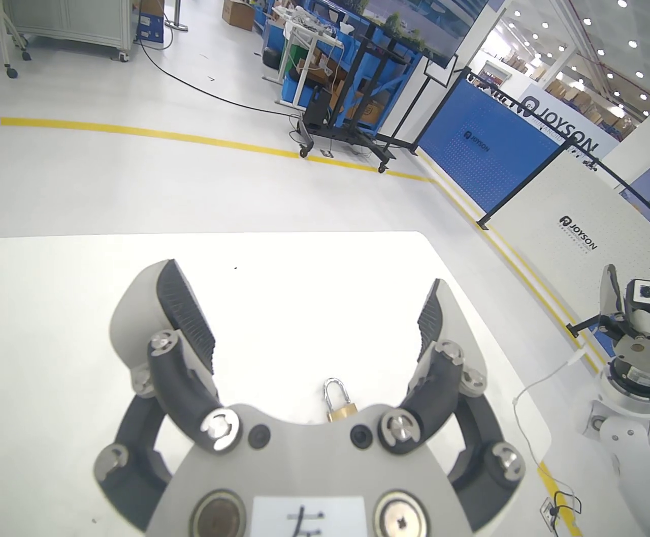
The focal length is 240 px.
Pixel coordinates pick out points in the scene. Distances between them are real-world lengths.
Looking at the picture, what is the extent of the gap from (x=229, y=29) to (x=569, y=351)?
20.733 ft

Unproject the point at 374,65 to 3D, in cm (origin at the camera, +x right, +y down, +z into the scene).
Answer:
(59.3, -204.8, 235.6)

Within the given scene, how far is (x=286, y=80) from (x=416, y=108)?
1.655 metres

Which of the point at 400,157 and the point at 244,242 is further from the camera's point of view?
the point at 400,157

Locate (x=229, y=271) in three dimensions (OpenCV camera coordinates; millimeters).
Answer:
(-141, 4, 396)

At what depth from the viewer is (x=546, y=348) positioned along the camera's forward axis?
198.4 cm

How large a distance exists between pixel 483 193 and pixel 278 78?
3085 millimetres

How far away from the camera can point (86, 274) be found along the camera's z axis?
0.999 feet

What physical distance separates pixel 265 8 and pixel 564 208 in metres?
5.715

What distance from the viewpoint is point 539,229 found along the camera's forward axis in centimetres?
245.8

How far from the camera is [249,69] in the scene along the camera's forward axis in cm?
296.9

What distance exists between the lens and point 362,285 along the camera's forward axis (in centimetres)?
50.4

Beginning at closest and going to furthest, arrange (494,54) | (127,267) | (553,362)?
(127,267) → (553,362) → (494,54)

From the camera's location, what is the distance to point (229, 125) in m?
1.994

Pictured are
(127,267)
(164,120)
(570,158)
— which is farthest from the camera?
(570,158)

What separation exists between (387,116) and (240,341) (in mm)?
3386

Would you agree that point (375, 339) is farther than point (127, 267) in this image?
Yes

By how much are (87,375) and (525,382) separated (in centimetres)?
230.8

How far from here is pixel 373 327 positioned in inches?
17.76

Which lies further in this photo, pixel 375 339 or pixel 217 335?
pixel 375 339

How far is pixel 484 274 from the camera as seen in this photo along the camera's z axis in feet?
7.425

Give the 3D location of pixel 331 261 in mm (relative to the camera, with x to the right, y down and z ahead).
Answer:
(35, -15, 505)

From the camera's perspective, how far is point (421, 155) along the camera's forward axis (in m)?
3.554
